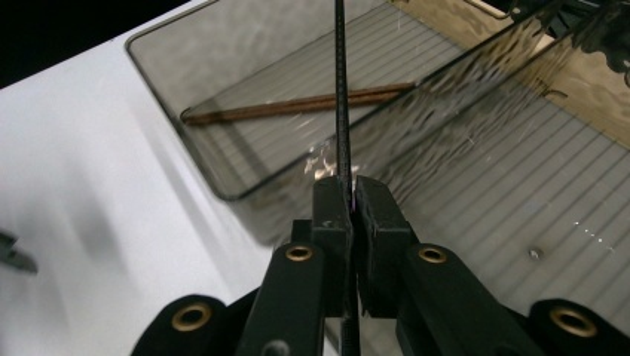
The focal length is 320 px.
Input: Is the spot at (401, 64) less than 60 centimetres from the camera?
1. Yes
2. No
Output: 1
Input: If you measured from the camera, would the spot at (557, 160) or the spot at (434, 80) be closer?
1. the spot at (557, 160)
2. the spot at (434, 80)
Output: 2
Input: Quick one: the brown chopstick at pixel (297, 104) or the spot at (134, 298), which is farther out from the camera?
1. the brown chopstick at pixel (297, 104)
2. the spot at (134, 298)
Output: 1
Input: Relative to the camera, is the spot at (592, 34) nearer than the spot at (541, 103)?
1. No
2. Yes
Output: 2
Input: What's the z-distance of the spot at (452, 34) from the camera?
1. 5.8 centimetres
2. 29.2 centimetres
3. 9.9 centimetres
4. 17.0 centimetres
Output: 2
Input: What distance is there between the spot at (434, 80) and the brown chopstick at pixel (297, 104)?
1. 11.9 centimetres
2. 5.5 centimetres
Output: 1
